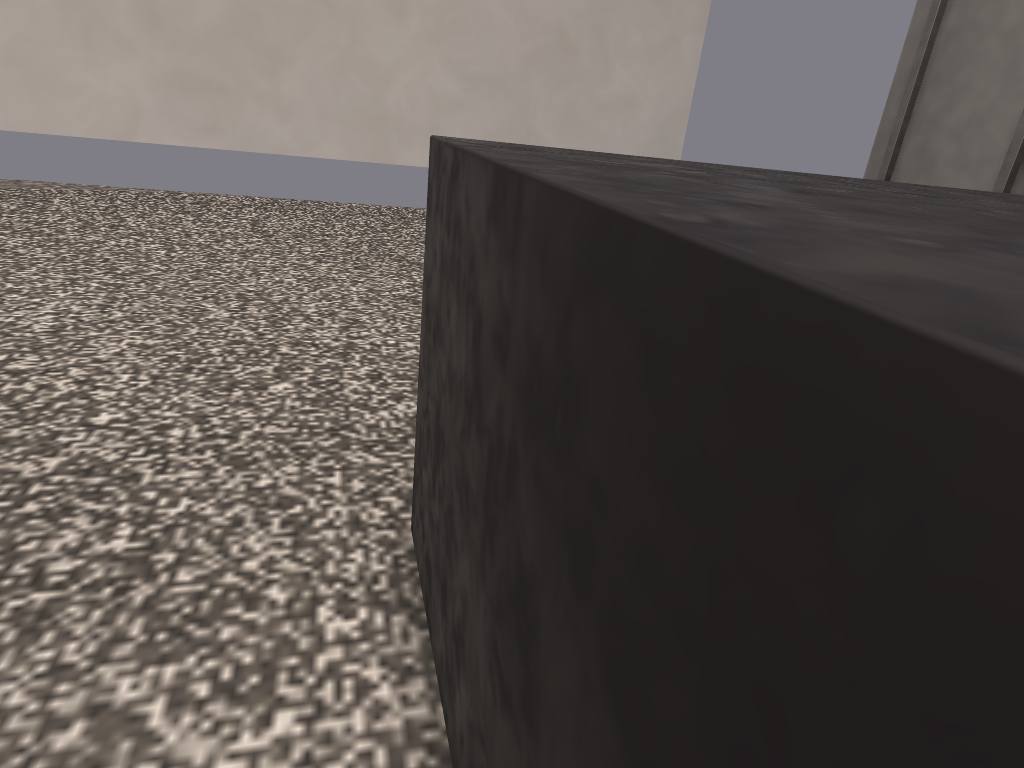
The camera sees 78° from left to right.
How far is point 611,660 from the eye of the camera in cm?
17.2

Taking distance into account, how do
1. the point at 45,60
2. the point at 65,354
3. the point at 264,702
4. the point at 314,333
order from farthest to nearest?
the point at 45,60 > the point at 314,333 > the point at 65,354 > the point at 264,702

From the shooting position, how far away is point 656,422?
0.484 ft

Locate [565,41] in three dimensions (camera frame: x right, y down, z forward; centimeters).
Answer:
(38.9, -249.3, 457.4)

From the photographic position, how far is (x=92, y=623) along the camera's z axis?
0.495 m

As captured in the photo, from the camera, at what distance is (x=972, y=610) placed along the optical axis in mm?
74

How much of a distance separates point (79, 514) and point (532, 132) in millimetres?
4667

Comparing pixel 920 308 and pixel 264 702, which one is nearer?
pixel 920 308

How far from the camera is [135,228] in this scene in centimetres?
179.9

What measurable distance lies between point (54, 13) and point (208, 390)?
4.357 meters

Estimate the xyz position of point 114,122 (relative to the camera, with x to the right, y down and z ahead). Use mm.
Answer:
(-2591, -1704, 4095)

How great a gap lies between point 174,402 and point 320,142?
13.410 feet

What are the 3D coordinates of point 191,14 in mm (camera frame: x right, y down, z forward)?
(-2024, -2334, 3969)

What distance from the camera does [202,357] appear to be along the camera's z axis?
99.9 cm

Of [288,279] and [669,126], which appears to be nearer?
[288,279]

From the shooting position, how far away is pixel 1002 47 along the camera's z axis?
1.928 metres

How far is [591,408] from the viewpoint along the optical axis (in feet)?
0.607

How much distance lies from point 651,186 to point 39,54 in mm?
5066

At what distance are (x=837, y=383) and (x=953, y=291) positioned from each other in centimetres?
2.8

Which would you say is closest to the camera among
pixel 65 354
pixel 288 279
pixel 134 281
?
pixel 65 354

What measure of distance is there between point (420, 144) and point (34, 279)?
3687 mm

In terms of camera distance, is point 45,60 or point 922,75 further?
point 45,60

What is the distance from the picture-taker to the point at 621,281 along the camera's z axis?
16.5cm
